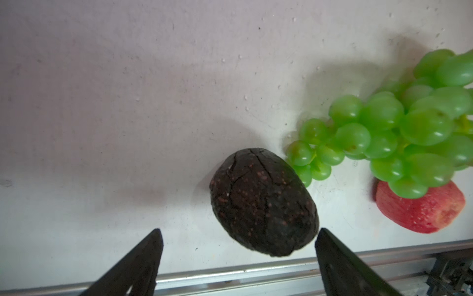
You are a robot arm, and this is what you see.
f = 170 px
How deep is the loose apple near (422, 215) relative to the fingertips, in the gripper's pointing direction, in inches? 1.4 inches
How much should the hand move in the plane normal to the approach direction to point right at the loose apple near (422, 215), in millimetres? Right by 154 millimetres, down by 22 millimetres
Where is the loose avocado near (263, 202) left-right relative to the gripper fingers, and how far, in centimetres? Right by 1.4 centimetres
